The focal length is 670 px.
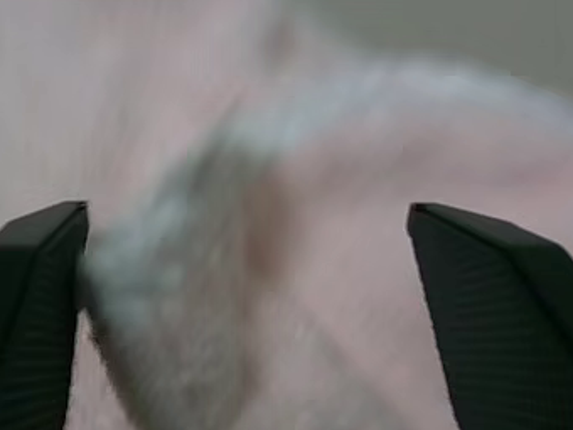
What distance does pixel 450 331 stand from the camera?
0.322 ft

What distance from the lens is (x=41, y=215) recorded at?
0.283 feet

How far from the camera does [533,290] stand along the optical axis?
78 millimetres

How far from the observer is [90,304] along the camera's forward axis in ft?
0.255

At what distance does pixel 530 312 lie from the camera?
0.254 feet

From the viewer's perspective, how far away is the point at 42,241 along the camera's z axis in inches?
3.05

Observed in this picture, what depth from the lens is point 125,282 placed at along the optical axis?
0.082 meters
